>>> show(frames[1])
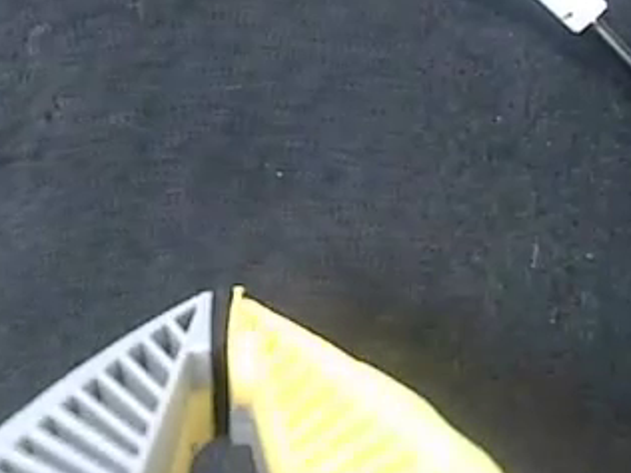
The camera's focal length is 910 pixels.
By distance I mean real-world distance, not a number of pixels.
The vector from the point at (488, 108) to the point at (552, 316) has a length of 3.8 centimetres.
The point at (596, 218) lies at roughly 16.0 centimetres from the camera.
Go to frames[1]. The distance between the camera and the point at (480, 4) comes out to 16.9 centimetres.
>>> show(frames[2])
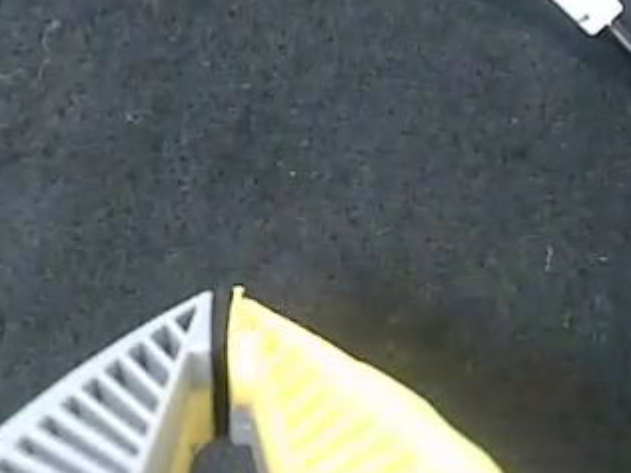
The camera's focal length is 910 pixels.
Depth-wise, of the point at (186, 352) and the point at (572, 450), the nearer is the point at (186, 352).
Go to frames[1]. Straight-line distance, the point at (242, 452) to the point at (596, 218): 7.2 centimetres.
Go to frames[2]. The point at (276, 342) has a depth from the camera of 11.9 centimetres.
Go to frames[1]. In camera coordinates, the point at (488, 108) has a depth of 16.5 centimetres.
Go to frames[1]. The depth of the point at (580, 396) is 15.4 centimetres.
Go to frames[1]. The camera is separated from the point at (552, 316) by 15.6 centimetres.
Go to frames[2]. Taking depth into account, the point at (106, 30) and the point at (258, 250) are 5.1 centimetres apart.
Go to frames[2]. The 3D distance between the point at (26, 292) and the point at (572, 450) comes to 9.4 centimetres.
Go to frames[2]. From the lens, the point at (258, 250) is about 15.8 centimetres away.
